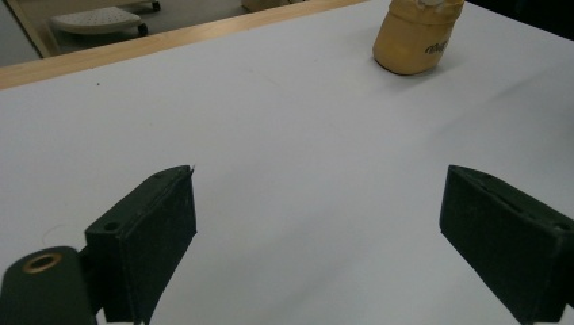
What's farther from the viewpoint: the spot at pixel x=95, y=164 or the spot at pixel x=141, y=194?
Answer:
The spot at pixel x=95, y=164 sits farther back.
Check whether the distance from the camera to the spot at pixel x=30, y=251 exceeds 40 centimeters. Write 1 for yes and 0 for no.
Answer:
0
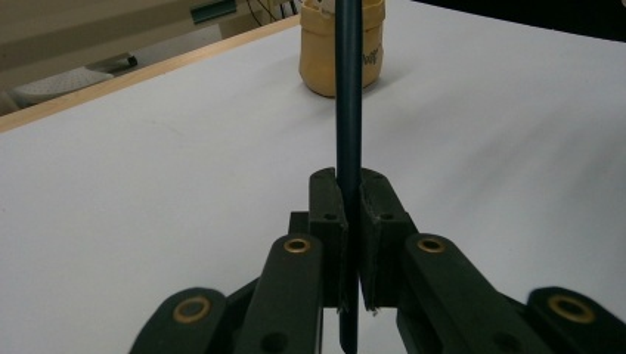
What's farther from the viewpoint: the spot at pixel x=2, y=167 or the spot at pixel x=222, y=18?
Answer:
The spot at pixel x=222, y=18 sits farther back.
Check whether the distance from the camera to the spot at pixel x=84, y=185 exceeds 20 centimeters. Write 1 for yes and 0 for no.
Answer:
1
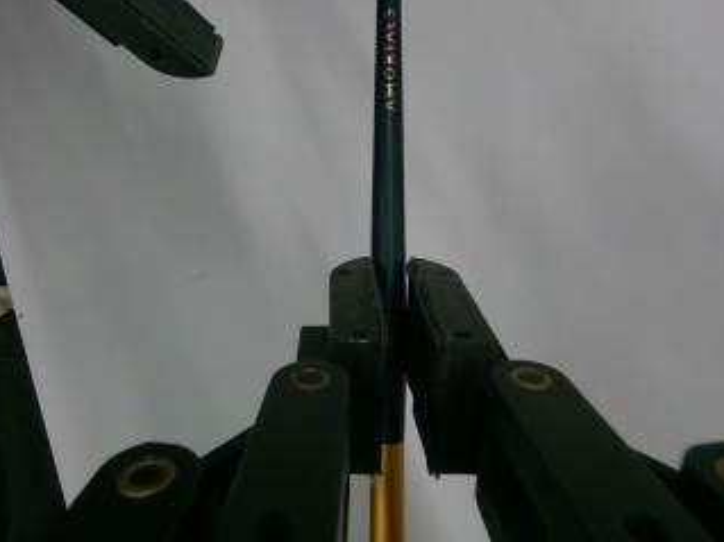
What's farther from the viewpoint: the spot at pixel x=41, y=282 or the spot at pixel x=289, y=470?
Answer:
The spot at pixel x=41, y=282 sits farther back.
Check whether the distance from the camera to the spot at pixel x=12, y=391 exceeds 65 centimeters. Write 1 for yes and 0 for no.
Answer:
0
